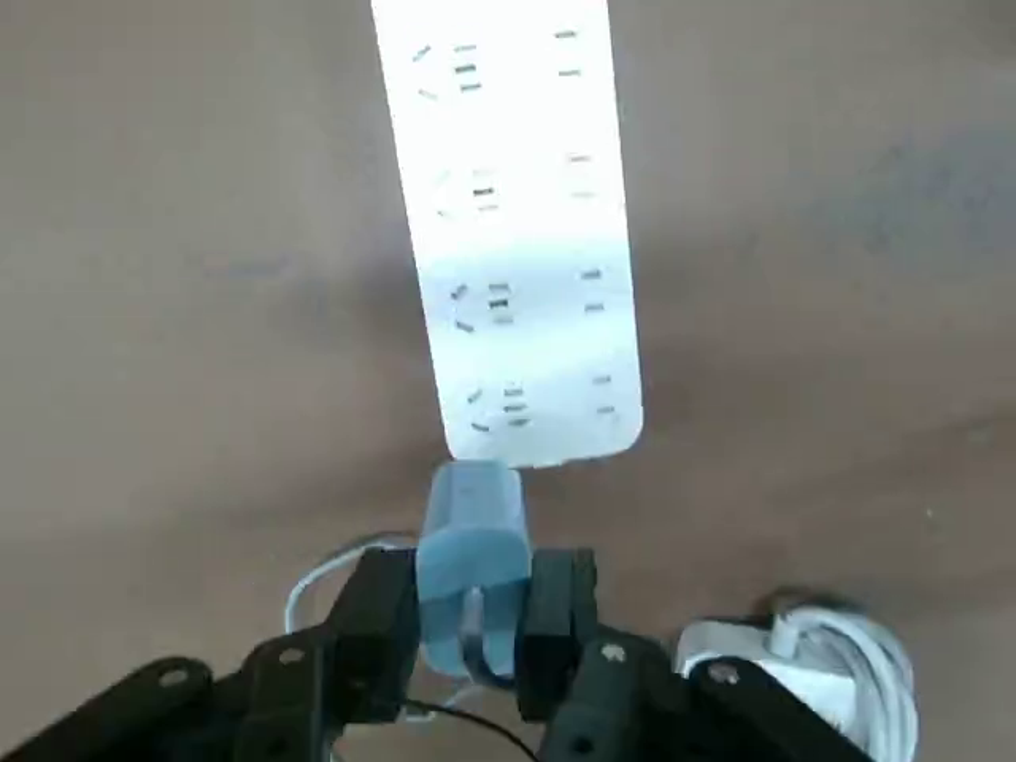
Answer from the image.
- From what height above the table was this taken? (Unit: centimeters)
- 25.8 cm
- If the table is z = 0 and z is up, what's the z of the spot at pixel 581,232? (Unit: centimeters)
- 2.2 cm
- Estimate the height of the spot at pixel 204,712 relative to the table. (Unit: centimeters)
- 18.1 cm
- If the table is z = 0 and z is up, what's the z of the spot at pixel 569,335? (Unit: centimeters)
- 2.3 cm
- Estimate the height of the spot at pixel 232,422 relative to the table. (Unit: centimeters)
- 0.0 cm
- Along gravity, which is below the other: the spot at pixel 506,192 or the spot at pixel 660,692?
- the spot at pixel 506,192
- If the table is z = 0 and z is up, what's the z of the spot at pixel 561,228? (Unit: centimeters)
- 2.2 cm
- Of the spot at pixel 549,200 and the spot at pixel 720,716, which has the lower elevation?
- the spot at pixel 549,200
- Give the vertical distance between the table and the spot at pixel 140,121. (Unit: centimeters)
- 0.0 cm
